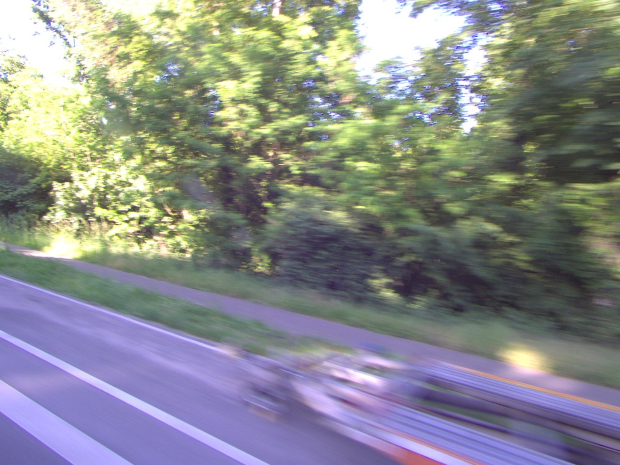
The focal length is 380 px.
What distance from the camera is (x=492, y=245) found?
36.1 ft

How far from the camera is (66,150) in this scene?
19.3 meters

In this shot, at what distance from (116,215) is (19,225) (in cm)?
640

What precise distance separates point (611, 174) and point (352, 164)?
629 centimetres

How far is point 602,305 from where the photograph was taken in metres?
8.94

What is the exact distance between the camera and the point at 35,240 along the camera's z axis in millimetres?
15781

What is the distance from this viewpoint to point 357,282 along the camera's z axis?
10164 mm

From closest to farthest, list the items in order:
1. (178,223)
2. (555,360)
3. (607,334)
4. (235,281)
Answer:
(555,360)
(607,334)
(235,281)
(178,223)

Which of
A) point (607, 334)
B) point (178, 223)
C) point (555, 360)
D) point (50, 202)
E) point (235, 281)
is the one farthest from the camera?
point (50, 202)

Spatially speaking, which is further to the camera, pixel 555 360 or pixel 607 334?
pixel 607 334

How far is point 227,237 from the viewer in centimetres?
1510

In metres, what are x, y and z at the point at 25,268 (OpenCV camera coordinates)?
(-7.20, 0.87, 9.26)

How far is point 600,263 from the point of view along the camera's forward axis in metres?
8.89

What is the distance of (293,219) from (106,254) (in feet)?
24.9

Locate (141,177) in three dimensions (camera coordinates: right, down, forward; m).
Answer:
(-7.35, -2.30, 16.32)

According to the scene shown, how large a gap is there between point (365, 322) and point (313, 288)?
228 centimetres

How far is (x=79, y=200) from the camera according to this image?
17767mm

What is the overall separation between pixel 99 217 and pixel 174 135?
28.1 ft

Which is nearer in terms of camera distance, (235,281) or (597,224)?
(597,224)

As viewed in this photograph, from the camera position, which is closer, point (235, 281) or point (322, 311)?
point (322, 311)

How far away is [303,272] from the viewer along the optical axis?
1038 cm

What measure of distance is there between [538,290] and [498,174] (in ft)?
12.0

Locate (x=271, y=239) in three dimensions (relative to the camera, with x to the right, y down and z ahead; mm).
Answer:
(-1116, 206, 10975)
